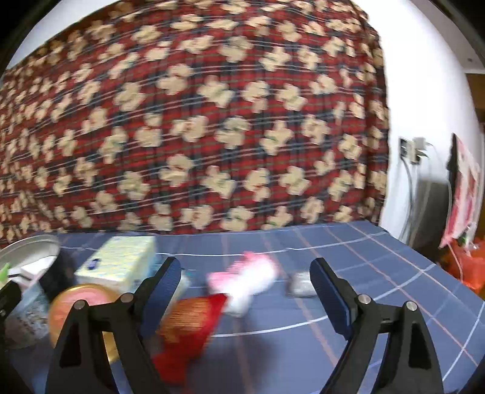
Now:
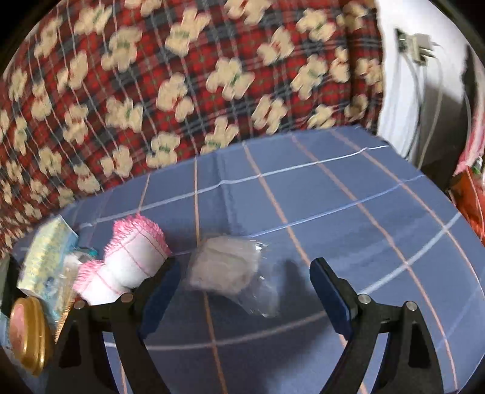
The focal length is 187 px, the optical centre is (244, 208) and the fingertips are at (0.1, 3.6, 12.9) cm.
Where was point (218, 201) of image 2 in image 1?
[289, 258]
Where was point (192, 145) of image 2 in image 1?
[259, 221]
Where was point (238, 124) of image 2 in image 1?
[293, 214]
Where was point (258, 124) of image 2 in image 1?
[304, 215]
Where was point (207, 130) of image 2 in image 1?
[272, 213]
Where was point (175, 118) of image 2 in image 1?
[253, 199]
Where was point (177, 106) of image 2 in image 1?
[257, 190]
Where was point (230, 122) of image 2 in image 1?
[287, 211]
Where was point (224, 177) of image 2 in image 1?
[288, 245]
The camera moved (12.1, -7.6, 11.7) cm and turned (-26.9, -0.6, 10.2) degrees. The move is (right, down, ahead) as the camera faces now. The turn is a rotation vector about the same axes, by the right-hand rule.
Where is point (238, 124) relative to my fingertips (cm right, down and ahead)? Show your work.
In image 1: (293, 214)
Lens distortion: small
Corrected for the turn = (293, 214) rotated by (26.9, 0.6, -10.2) degrees = (293, 110)
Disparity in x = 293 - 238 = 55 px
Pixels from centre = 293 - 244 = 49 px
Depth = (focal length * move right - pixels from centre * move ahead) / disparity = (187 * 12.1 - 49 * 11.7) / 55 = (2262.7 - 573.3) / 55 = 1689.4 / 55 = 30.7 cm
Right of the camera ≈ -1.1 cm
Down from the camera ≈ -15.0 cm
From the fingertips = (right, down, depth) - fingertips = (-1.1, -15.0, 30.7) - (0.1, 3.6, 12.9) = (-1.2, -18.6, 17.8) cm
Would closing now pinch that exact spot? no
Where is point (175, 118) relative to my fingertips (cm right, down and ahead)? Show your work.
In image 1: (253, 199)
Lens distortion: too large to triangulate
Depth ≈ 27.3 cm
Right of the camera ≈ -11.7 cm
Down from the camera ≈ -15.2 cm
From the fingertips = (right, down, depth) - fingertips = (-11.7, -15.2, 27.3) - (0.1, 3.6, 12.9) = (-11.8, -18.8, 14.4) cm
Would closing now pinch that exact spot? no
